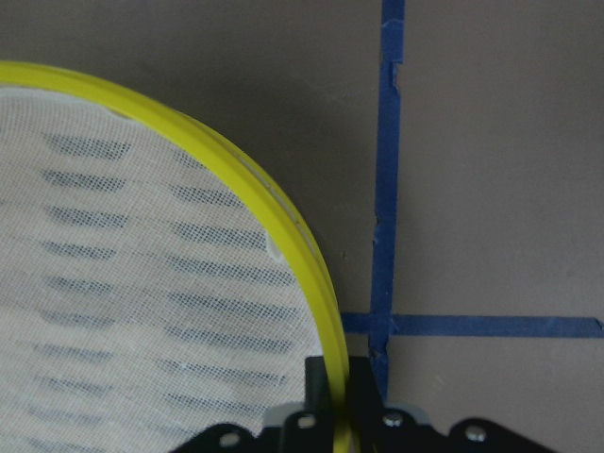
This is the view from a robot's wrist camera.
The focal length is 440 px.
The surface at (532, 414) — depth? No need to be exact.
21 cm.
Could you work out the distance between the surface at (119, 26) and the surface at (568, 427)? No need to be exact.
28 cm.
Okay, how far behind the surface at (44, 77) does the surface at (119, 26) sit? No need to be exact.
6 cm.
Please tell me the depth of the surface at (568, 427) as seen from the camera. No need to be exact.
21 cm.
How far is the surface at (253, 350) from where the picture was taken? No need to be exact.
17 cm.
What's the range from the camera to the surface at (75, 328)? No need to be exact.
18 cm.
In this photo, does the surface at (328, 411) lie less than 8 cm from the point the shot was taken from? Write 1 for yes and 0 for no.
0
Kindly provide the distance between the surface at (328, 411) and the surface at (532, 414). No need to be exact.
14 cm.
